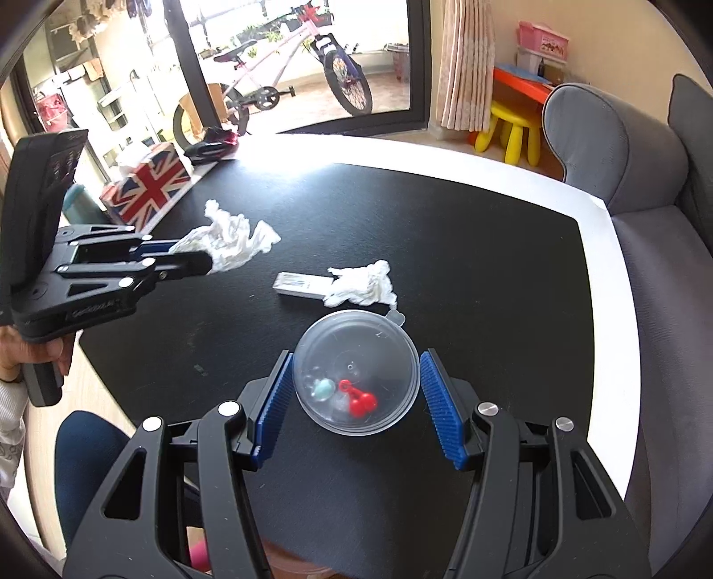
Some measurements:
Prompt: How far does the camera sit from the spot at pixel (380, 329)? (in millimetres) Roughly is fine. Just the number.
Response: 112

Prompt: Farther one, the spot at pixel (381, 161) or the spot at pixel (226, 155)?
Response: spot at pixel (226, 155)

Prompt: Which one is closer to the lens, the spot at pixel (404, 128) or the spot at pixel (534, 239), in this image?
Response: spot at pixel (534, 239)

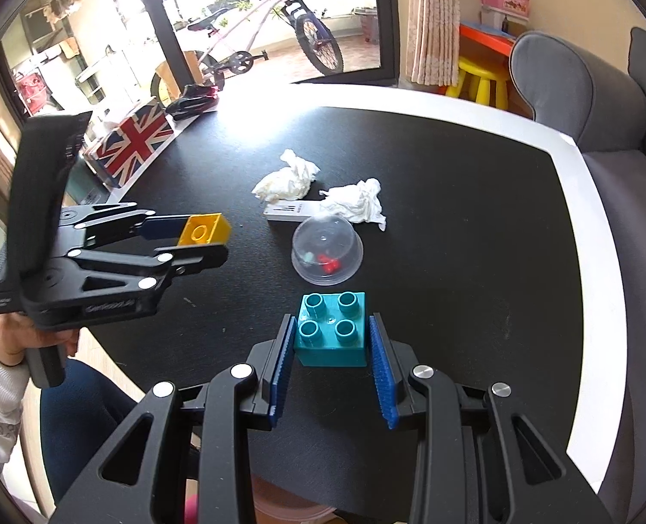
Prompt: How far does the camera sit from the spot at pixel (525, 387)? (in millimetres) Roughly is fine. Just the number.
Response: 140

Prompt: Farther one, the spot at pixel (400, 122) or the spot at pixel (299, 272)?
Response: spot at pixel (400, 122)

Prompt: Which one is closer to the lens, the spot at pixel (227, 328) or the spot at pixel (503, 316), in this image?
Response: spot at pixel (503, 316)

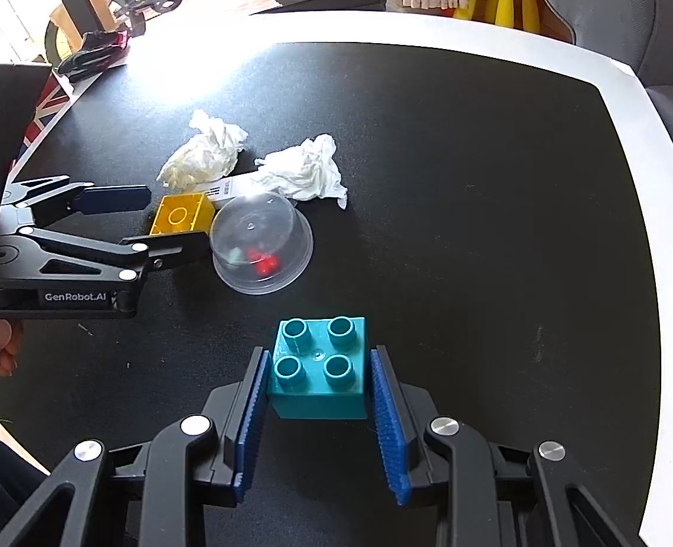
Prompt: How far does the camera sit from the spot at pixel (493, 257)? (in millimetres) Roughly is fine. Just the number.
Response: 193

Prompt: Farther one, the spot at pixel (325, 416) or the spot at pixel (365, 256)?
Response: spot at pixel (365, 256)

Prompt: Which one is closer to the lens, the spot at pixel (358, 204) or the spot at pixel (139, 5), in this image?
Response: spot at pixel (358, 204)

